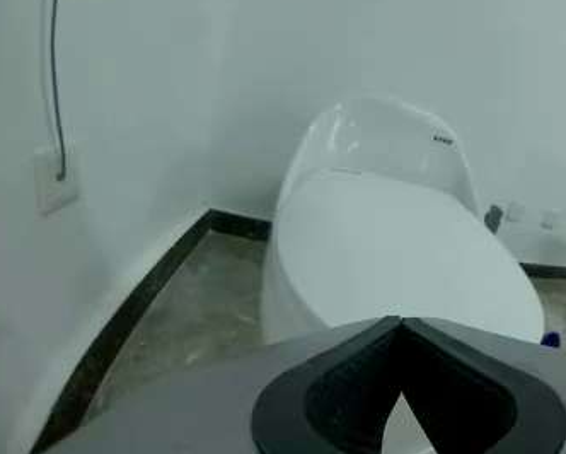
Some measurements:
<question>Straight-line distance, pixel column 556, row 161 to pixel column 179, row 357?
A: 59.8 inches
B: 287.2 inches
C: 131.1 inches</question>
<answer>A</answer>
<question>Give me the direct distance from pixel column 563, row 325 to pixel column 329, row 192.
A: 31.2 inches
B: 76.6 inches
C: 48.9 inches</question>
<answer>C</answer>
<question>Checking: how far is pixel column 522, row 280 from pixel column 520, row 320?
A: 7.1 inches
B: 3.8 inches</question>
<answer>B</answer>
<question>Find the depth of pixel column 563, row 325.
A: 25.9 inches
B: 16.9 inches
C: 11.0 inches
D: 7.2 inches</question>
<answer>A</answer>
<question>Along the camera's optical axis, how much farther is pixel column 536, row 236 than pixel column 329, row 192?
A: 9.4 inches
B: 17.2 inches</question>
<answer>B</answer>
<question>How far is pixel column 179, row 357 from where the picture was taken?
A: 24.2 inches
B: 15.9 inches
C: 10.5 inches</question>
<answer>A</answer>
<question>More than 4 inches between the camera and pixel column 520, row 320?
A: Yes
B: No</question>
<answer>A</answer>
